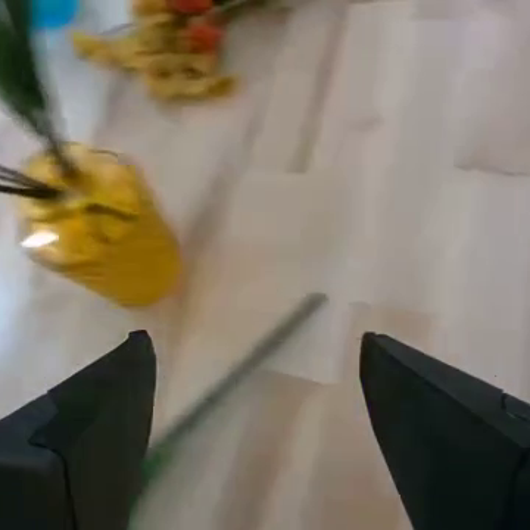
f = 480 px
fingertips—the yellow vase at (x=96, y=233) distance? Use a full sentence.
Measured from the fingertips, the yellow vase at (x=96, y=233) is 15.2 centimetres away.

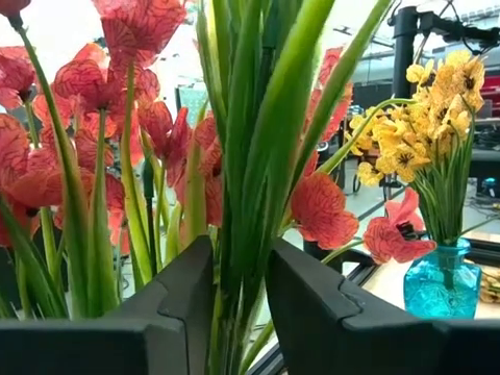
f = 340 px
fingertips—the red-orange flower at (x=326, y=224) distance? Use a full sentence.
Measured from the fingertips, the red-orange flower at (x=326, y=224) is 3.3 centimetres away.

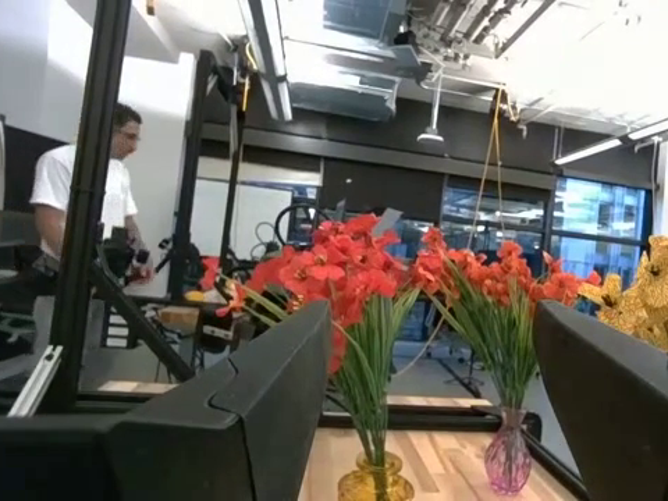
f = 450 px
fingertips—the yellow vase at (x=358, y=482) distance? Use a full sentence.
Measured from the fingertips, the yellow vase at (x=358, y=482) is 37.1 centimetres away.

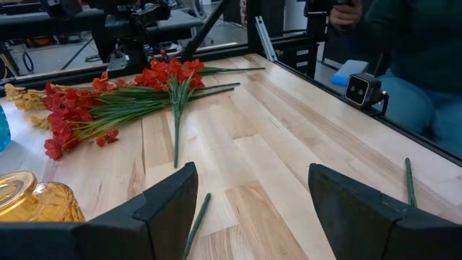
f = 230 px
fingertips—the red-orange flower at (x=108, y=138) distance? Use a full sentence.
Measured from the fingertips, the red-orange flower at (x=108, y=138) is 33.7 centimetres away.

